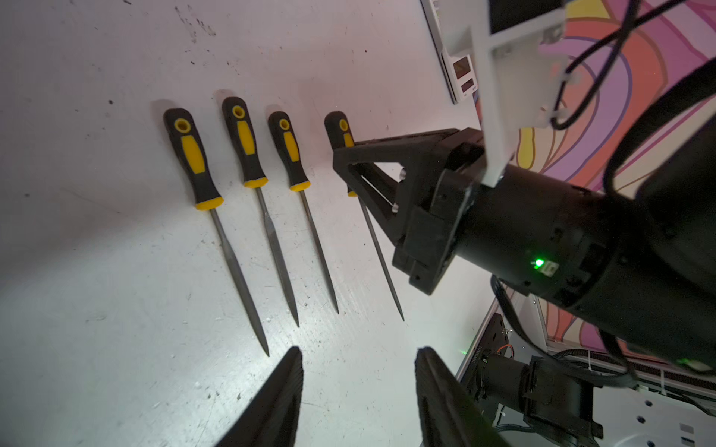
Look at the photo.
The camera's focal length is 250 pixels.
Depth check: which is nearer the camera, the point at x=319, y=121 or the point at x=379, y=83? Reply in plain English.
The point at x=319, y=121 is closer.
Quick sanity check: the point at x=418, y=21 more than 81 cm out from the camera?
No.
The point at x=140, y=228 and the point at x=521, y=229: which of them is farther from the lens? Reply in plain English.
The point at x=140, y=228, I'd say.
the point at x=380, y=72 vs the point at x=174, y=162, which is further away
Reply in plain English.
That would be the point at x=380, y=72.
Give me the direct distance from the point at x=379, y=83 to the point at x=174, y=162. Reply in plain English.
It comes to 22.8 cm.
